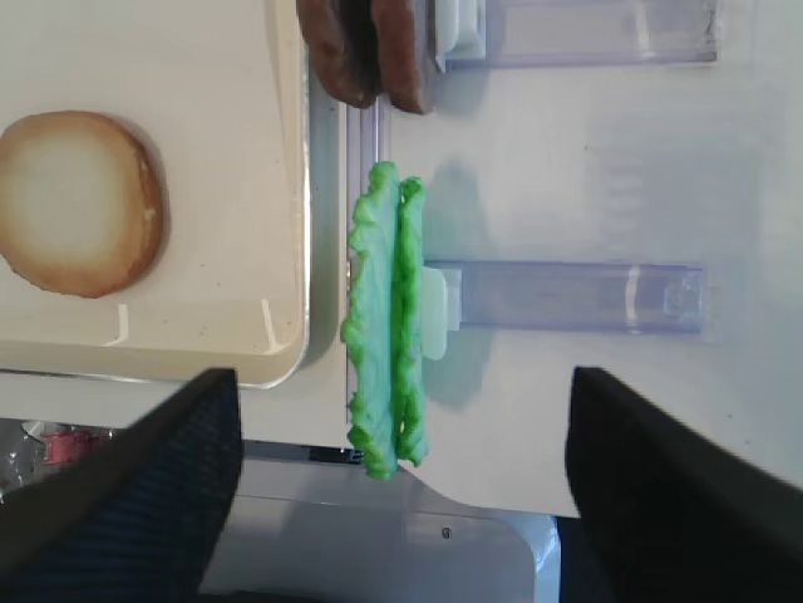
From the hand's current position, the tray seen at <205, 76> is to the left.
In the pointing direction, the distance still to close between the jaws and the tray seen at <205, 76> is 227 mm.
In the camera picture, the jaws need to travel toward the tray seen at <205, 76> by going up.
